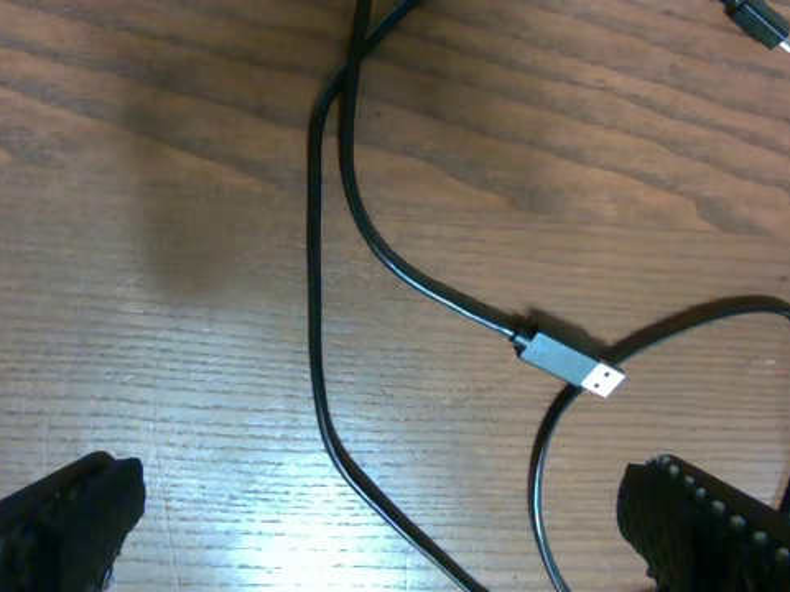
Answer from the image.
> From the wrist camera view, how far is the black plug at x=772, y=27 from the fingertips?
The black plug at x=772, y=27 is 22.0 centimetres away.
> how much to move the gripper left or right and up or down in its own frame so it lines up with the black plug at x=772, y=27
You'd move 14.4 centimetres right and 7.6 centimetres up.
